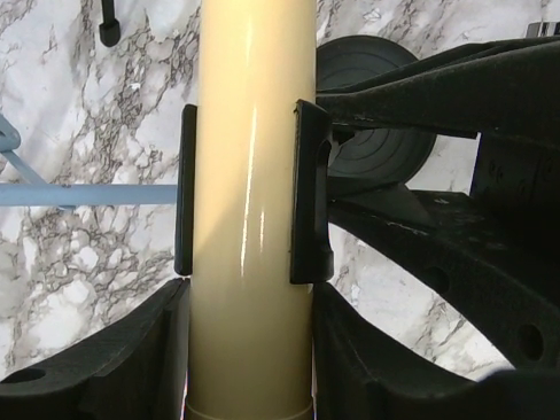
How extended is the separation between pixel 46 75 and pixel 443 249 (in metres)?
0.388

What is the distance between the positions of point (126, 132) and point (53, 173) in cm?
9.3

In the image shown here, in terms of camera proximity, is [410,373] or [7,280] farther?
[7,280]

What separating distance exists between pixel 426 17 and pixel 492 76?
0.224 metres

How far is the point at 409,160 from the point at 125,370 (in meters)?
0.274

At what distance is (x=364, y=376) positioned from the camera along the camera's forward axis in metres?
0.071

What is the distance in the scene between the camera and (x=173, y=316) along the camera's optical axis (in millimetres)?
116

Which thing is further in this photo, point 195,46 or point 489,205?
point 195,46

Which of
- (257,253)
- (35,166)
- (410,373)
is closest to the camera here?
(410,373)

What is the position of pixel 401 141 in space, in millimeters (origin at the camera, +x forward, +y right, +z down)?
(315, 83, -47)

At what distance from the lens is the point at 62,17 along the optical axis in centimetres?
37.4

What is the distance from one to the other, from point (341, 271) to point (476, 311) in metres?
0.247

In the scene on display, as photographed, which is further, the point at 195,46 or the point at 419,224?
the point at 195,46

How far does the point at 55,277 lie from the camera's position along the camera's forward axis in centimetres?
44.6

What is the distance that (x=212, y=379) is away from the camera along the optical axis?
0.110 meters

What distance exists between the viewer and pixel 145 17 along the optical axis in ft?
1.161

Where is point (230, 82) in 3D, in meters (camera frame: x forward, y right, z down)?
(0.118, -0.013, -0.033)

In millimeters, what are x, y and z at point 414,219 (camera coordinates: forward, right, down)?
(134, 40, 3)

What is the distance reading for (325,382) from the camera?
0.351ft

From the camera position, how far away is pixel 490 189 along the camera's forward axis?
154 millimetres

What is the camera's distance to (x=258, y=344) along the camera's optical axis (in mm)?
110

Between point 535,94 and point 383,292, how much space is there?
10.87 inches

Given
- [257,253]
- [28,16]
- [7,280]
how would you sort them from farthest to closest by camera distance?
[7,280] > [28,16] > [257,253]
